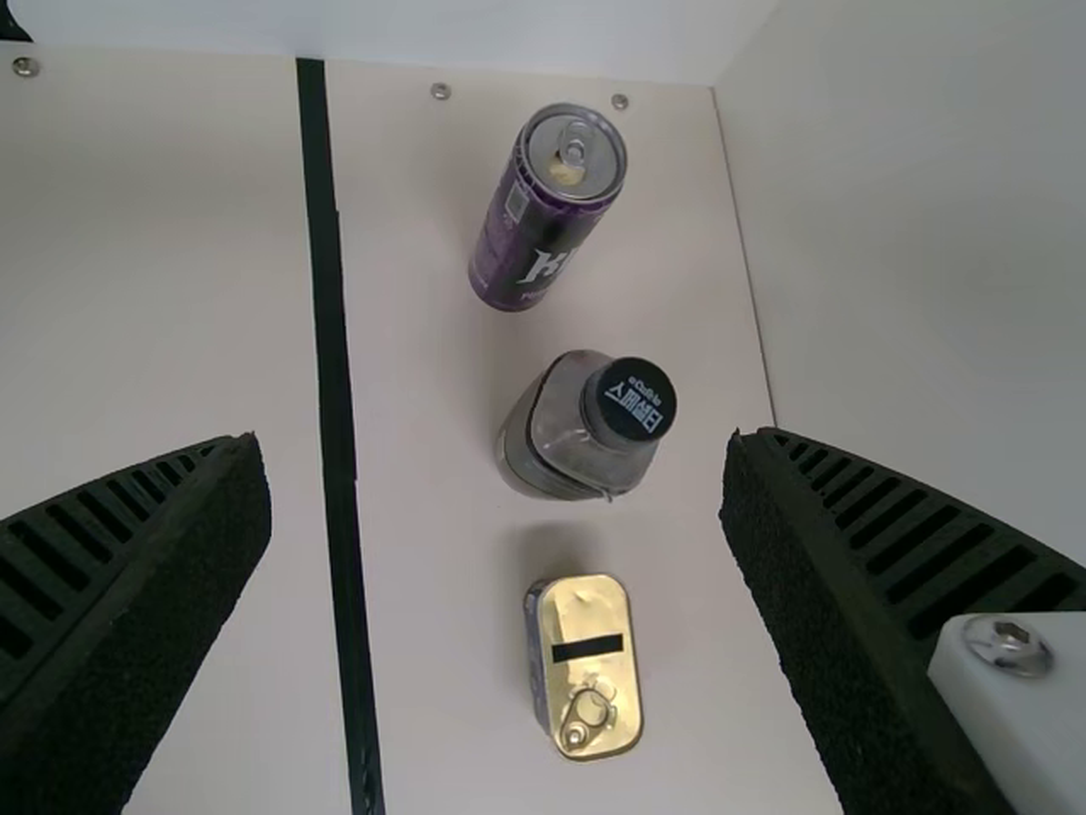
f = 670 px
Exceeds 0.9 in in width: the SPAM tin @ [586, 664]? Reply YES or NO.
YES

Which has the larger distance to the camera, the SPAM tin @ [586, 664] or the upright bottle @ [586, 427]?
the SPAM tin

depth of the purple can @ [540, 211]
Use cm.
32.8 cm

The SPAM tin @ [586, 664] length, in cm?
9.9 cm

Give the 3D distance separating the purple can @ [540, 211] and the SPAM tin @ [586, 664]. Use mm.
250 mm

